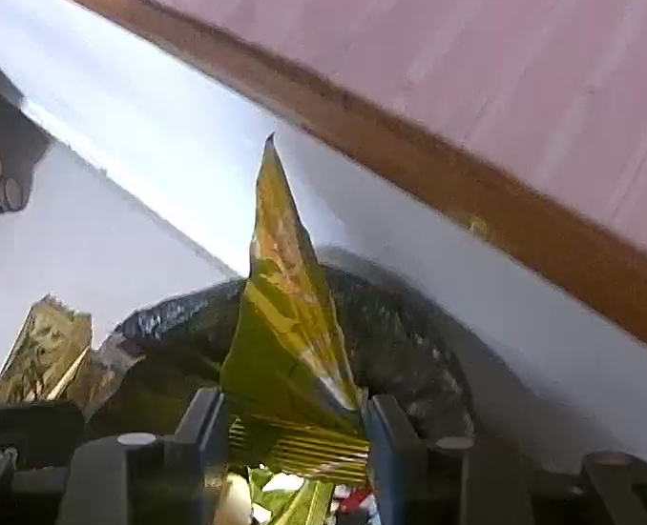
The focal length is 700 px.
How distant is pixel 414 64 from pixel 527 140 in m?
0.039

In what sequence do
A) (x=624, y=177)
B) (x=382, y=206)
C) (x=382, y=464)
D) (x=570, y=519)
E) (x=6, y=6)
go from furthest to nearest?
(x=6, y=6), (x=382, y=206), (x=624, y=177), (x=382, y=464), (x=570, y=519)

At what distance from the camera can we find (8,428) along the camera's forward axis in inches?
6.47

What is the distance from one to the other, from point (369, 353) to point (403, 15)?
0.314 metres

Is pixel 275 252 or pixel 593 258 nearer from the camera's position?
pixel 275 252

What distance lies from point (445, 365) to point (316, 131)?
23.7cm

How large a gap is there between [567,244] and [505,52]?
5.7 cm

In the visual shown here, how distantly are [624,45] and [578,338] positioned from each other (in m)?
0.185

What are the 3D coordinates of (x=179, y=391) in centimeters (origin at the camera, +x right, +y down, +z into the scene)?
(-10.3, 9.4, 50.4)

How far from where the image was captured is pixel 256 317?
141mm

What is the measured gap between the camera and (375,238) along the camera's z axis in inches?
16.15

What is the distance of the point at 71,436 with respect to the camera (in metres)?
0.186

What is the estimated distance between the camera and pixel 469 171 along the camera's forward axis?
18.4cm

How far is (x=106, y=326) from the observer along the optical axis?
90.0 centimetres

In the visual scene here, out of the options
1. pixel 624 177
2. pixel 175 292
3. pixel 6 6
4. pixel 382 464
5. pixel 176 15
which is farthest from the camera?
pixel 175 292

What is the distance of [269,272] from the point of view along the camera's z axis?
0.467ft

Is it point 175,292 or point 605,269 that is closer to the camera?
point 605,269

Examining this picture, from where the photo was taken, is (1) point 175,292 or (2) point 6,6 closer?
(2) point 6,6

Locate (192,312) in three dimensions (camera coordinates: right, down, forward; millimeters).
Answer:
(-84, 33, 451)

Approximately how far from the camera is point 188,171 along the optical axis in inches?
22.68

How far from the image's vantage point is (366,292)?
17.41 inches

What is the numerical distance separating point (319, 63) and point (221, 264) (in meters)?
0.709

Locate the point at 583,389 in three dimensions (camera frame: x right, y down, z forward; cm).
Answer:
(15.1, 7.4, 39.2)
